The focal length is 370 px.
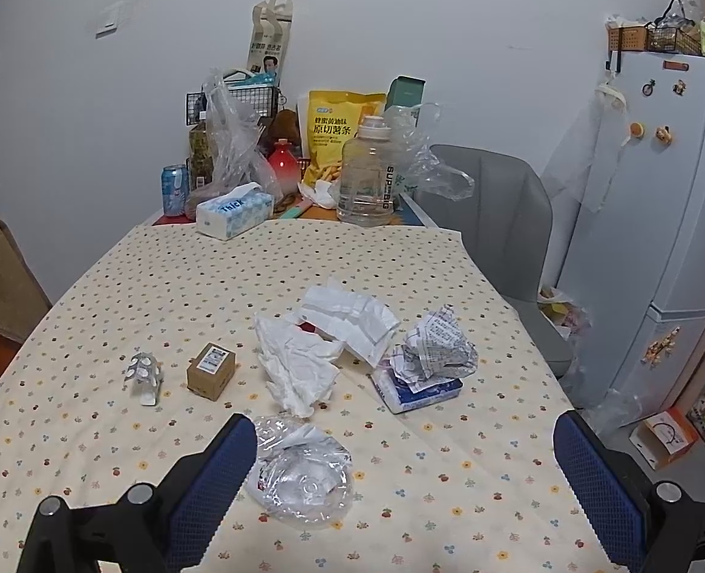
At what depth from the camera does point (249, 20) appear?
920 millimetres

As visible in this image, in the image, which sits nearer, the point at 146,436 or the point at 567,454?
the point at 567,454

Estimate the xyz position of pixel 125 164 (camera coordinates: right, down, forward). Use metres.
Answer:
(-0.807, -0.431, 1.083)

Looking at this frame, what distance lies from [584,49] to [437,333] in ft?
4.496

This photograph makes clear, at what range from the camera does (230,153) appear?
78.9 cm

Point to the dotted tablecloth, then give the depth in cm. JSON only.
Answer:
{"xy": [434, 529], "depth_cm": 22.1}

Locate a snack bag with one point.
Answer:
(336, 136)

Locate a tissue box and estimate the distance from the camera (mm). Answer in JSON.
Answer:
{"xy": [235, 209], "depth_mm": 654}

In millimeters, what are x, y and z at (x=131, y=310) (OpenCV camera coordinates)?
(-306, 26, 446)

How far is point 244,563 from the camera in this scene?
190 millimetres

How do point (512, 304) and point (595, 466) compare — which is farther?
point (512, 304)

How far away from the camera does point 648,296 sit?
3.031 ft

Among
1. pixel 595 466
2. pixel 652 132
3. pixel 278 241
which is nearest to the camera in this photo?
pixel 595 466

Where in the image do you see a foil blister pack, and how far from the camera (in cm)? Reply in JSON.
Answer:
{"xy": [143, 374], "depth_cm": 30.2}

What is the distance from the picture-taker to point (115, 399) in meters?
0.305

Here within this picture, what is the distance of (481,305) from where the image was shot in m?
0.509

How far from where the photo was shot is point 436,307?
1.649ft

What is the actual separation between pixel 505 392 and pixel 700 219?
97.2cm

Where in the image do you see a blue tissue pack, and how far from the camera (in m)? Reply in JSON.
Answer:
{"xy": [411, 399], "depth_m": 0.323}

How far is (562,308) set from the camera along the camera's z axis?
128.6 cm

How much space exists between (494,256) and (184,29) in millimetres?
1299

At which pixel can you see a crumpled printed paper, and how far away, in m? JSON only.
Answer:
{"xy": [438, 347], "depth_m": 0.302}

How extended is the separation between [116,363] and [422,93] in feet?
3.666
